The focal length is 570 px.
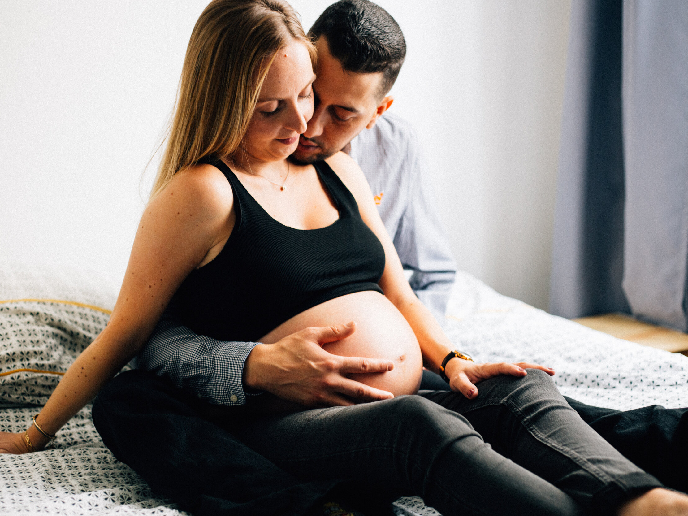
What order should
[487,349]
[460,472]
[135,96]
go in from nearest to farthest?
1. [460,472]
2. [487,349]
3. [135,96]

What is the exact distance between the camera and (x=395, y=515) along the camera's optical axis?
81 centimetres

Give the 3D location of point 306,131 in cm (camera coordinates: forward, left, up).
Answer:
(111, 7, 25)

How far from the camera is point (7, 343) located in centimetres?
114

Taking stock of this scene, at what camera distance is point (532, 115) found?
229cm

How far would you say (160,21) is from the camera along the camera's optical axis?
1637mm

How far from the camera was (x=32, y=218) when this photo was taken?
5.08ft

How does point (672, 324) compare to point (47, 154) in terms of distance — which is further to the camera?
point (672, 324)

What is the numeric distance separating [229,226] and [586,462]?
2.07 ft

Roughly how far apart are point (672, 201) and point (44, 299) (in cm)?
189

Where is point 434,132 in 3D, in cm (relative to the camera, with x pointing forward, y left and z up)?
(215, -34, 47)

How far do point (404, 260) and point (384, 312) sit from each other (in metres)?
0.65

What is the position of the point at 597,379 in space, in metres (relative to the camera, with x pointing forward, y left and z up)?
(1.20, -0.53, -0.25)

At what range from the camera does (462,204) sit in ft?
7.38

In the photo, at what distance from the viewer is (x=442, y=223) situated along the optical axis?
1767 mm

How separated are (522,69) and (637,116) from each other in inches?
19.4

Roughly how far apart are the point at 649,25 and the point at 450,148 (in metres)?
0.75

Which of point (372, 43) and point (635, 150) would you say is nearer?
point (372, 43)

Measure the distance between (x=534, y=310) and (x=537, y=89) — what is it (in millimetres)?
1044

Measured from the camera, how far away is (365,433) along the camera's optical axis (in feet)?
2.55

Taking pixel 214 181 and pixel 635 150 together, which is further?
pixel 635 150

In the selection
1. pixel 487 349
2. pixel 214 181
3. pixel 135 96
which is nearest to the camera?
pixel 214 181

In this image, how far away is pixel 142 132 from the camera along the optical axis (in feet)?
5.45
